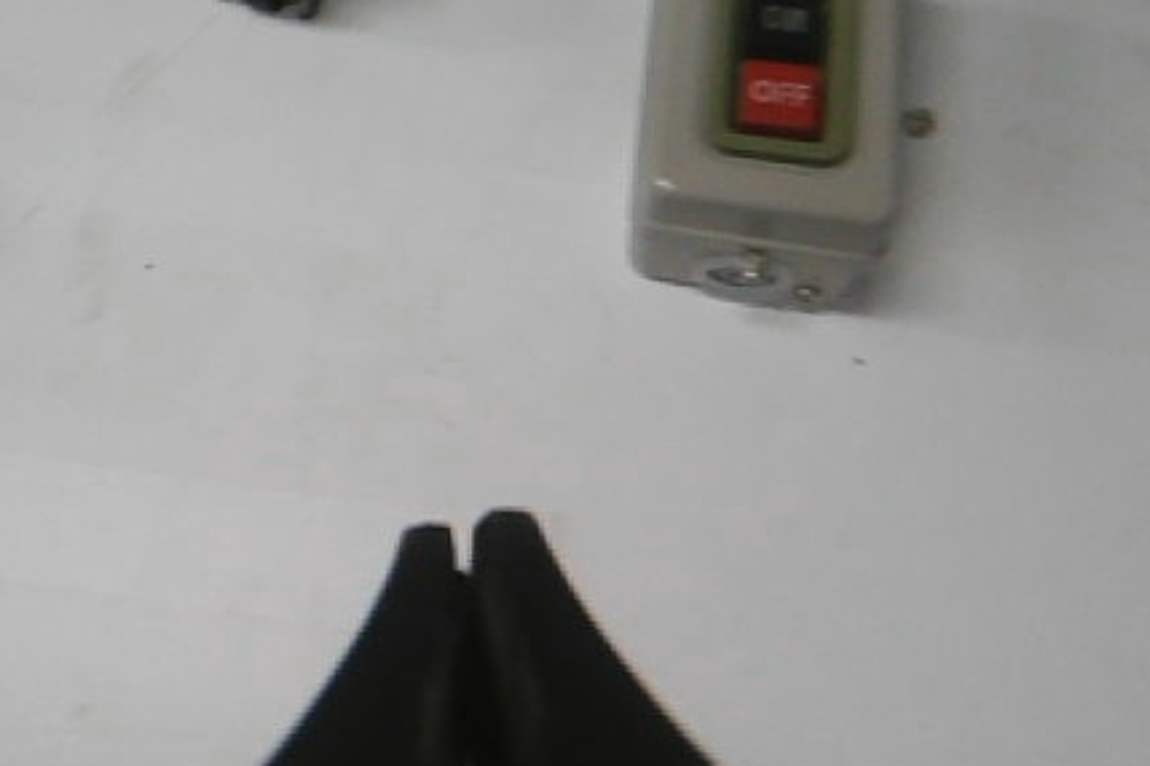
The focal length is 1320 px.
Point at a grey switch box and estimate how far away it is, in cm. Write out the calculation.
Pixel: (773, 103)
Edge pixels: (648, 74), (896, 99)
Apparent size = √((896 − 648)² + (99 − 74)²) = 249 px
Real size ≈ 5.8 cm
Distance = focal length × real size / apparent size = 1320 × 5.8 / 249 = 30.7 cm
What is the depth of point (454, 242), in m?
0.349
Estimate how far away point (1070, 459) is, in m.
0.326
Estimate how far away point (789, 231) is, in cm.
30.6
